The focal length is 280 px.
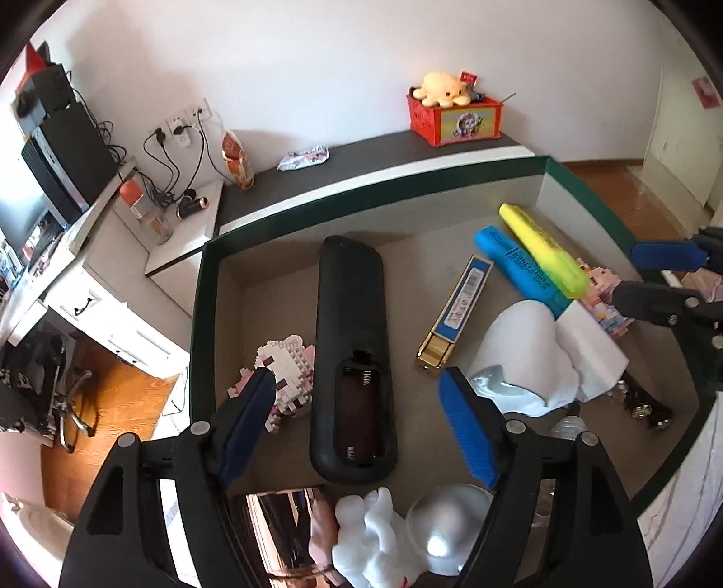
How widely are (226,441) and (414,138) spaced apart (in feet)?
3.734

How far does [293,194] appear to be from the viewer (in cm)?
83.3

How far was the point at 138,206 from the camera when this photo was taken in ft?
2.131

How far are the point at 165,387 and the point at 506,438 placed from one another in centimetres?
132.0

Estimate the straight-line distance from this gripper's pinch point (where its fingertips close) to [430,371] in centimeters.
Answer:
4.4

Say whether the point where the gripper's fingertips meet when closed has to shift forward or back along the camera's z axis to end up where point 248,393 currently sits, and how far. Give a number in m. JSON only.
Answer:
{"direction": "back", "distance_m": 0.044}

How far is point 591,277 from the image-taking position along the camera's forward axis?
0.446 ft

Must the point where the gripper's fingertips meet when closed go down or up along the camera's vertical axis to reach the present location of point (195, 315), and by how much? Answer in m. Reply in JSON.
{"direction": "up", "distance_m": 0.025}

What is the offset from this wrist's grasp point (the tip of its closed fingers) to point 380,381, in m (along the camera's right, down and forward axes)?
(0.013, 0.008, 0.009)

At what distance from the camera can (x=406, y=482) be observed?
0.389ft

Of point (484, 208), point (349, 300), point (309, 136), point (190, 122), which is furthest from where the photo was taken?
point (309, 136)

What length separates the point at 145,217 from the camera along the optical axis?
2.269 feet

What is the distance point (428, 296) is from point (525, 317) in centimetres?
7.3

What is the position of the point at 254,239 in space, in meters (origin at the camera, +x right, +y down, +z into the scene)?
(-0.069, -0.039, 0.177)

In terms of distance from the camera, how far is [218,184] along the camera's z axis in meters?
0.929

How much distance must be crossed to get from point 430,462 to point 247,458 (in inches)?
3.74

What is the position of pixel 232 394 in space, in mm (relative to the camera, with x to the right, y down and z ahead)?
(-68, 53, 136)

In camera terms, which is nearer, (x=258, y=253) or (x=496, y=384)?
(x=496, y=384)

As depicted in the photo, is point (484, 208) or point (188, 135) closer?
point (484, 208)

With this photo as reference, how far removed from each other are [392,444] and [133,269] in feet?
3.117

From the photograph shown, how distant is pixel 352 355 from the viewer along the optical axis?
0.139 metres

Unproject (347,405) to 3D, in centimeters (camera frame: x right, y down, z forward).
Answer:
(-0.4, 5.1, 12.6)

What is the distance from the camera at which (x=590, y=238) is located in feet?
0.513

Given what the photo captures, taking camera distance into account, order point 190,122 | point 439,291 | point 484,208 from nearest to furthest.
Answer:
point 439,291, point 484,208, point 190,122

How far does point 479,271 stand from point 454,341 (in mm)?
50

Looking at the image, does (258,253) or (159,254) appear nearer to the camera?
(258,253)

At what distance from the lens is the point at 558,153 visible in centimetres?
123.9
